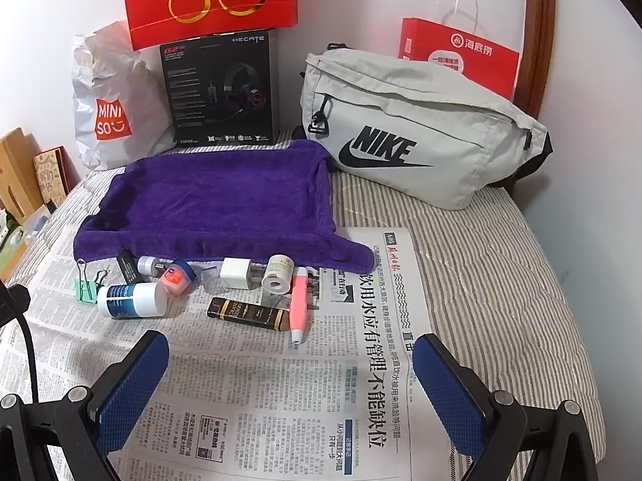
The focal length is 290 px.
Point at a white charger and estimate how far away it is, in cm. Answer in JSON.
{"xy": [235, 269], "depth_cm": 29.5}
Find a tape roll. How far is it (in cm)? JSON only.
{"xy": [279, 274], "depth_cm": 28.6}
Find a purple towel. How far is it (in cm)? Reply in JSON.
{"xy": [258, 205], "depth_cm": 40.0}
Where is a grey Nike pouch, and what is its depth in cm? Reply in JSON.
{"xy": [413, 127], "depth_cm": 35.4}
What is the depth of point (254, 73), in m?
0.44
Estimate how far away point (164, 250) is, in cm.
32.7
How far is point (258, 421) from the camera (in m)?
0.21
